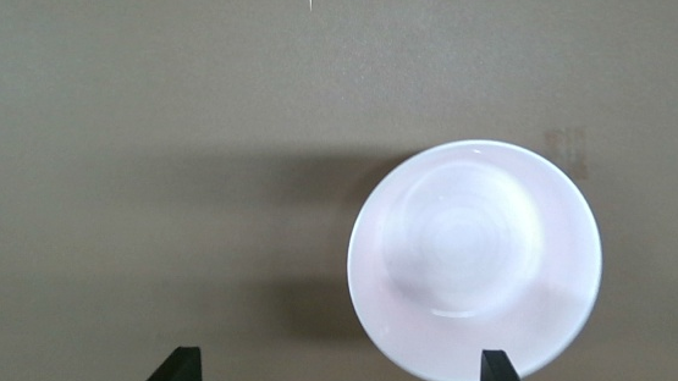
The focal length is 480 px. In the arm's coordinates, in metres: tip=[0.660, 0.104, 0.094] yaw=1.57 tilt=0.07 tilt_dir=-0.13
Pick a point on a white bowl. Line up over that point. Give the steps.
White bowl: at (475, 254)
Going straight down, the gripper lands at: (351, 293)
Gap right in the picture ≈ 0.067 m
Gap up in the picture ≈ 0.003 m
Picture right, in the arm's axes = (cos(yaw), sin(yaw)) = (cos(1.57), sin(1.57)) = (0.001, 1.000)
Picture up, in the arm's axes = (-sin(yaw), cos(yaw)) = (-1.000, 0.001)
Move = gap right · picture right + gap up · picture up = 0.067 · (0.001, 1.000) + 0.003 · (-1.000, 0.001) = (-0.003, 0.067) m
Goal = tip + move = (0.660, 0.104) + (-0.003, 0.067) = (0.657, 0.171) m
Length of the move = √((-0.003)² + 0.067²) = 0.067 m
Lined up to begin with (within 0.02 m)? 0.067 ≥ 0.02, so no
